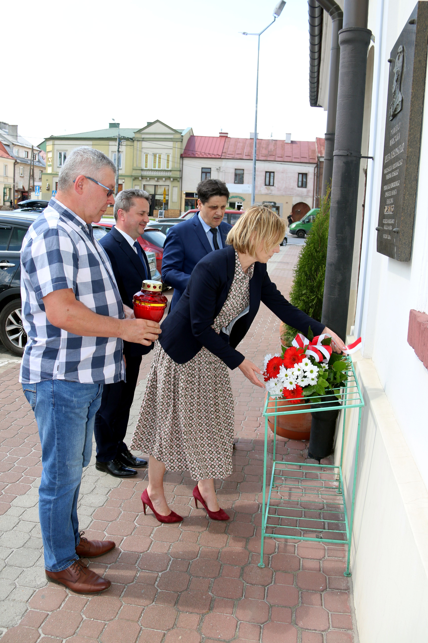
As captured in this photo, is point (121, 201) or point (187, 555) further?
point (121, 201)

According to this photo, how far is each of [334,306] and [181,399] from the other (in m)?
1.61

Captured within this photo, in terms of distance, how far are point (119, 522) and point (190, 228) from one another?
220cm

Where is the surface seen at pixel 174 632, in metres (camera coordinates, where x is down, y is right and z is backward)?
(1.41, -0.18, -2.37)

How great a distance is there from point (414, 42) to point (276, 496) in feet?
9.08

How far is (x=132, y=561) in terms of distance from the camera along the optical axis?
286 cm

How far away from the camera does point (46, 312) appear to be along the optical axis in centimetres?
225

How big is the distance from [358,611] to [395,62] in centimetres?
272

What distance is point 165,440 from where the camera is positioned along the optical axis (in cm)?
307

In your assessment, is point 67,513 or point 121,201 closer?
point 67,513

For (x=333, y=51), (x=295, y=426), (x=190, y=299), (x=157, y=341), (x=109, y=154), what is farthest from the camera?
(x=109, y=154)

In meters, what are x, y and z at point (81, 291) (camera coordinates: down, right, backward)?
(-0.14, -0.61, -2.41)

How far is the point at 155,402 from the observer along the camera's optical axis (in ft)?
10.4

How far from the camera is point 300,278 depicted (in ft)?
18.2

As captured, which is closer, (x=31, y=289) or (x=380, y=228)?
(x=31, y=289)

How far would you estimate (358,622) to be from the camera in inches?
94.0

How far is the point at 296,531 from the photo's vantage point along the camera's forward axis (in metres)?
3.19

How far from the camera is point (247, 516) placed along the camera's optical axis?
132 inches

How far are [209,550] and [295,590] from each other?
0.55m

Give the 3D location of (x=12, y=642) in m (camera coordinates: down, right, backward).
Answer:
(1.39, -0.87, -2.27)

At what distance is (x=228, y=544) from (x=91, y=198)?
6.81ft

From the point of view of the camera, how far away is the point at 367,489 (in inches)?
101

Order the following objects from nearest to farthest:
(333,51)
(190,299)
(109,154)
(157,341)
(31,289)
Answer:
1. (31,289)
2. (190,299)
3. (157,341)
4. (333,51)
5. (109,154)
